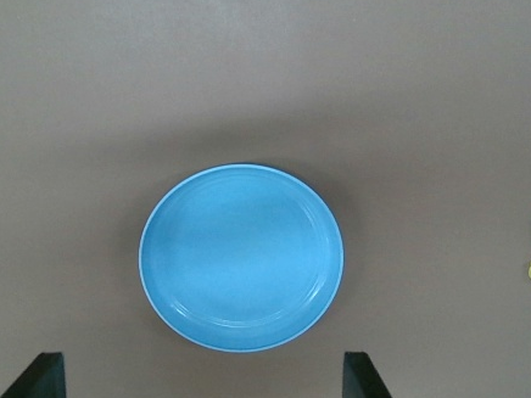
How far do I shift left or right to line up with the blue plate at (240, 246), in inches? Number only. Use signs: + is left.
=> -0.6
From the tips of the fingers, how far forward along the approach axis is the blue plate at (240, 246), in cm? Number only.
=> 30.6
